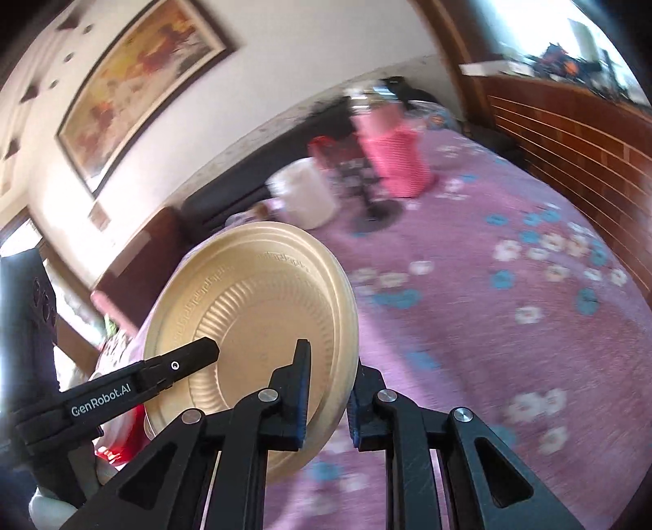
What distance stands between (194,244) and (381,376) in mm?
1812

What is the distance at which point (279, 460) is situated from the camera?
0.08 m

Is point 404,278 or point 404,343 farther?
point 404,278

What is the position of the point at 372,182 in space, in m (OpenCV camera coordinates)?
(0.071, -0.139, 0.330)

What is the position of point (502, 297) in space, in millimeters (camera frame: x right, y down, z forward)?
(160, 14, 180)

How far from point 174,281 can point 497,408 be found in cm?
24.8

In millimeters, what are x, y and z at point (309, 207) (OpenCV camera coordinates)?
(-20, -123, 404)

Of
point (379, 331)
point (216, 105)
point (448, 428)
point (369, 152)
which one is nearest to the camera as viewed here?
point (448, 428)

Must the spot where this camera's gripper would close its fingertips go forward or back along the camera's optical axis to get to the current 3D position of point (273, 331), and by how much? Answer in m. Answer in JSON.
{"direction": "forward", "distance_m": 0.028}

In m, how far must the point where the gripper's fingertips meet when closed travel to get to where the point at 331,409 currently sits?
0.05

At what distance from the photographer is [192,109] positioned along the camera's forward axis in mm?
1264

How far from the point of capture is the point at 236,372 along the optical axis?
0.509 ft

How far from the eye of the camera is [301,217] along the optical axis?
41.6cm

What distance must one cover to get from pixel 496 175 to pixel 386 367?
12.07 inches

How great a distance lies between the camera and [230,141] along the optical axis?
57.79 inches

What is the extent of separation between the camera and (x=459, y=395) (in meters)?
0.15

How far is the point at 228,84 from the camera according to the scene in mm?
1185

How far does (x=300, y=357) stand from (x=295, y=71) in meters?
1.73

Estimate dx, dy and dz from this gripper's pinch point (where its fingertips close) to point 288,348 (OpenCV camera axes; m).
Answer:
(-0.022, 0.005, 0.021)

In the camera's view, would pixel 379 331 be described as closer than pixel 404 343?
No

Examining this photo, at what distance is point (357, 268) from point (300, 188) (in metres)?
0.17

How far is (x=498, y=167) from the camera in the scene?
280mm

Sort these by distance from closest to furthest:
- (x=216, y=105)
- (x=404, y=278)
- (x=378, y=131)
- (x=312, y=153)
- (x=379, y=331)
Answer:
(x=379, y=331) → (x=404, y=278) → (x=378, y=131) → (x=312, y=153) → (x=216, y=105)

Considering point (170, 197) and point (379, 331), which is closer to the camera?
point (379, 331)

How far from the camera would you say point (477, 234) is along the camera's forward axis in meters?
0.23

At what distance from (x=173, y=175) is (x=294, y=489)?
82.26 inches

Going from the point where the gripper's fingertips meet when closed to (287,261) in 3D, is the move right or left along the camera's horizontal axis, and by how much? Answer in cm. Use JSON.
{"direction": "left", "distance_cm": 2.2}
